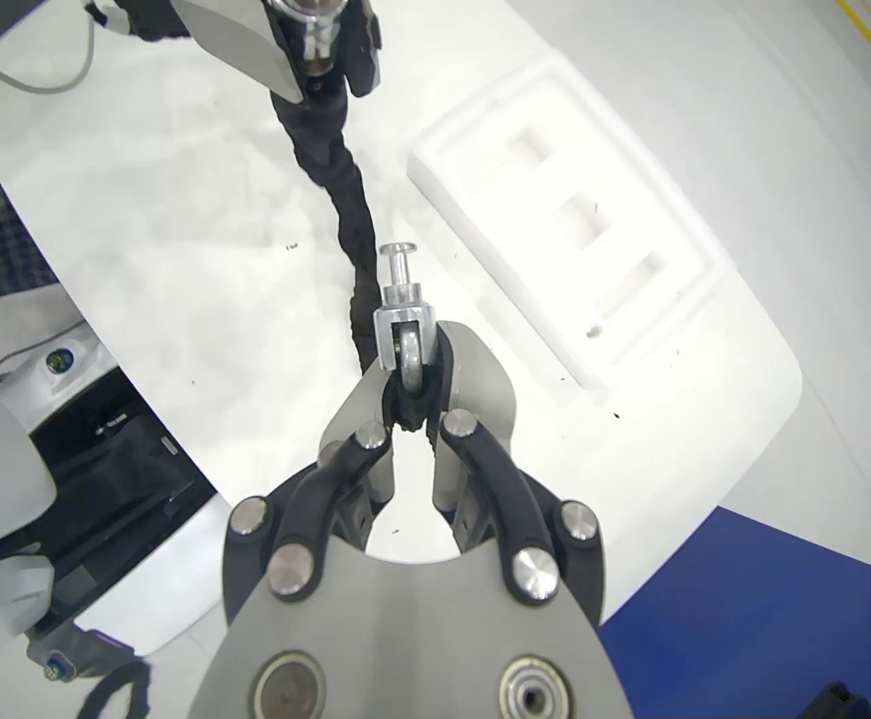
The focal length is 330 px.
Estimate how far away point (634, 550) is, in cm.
33.5
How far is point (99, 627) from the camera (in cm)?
50.4
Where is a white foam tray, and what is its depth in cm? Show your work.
Location: (536, 173)
Opposite edges: (475, 98), (667, 333)
Size in the image = sqrt((667 - 475)**2 + (333 - 98)**2) = 303 px
True size ~ 30.8 cm
Depth = focal length * true size / size in the image = 330 * 30.8 / 303 = 33.5 cm
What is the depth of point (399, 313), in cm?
11.0
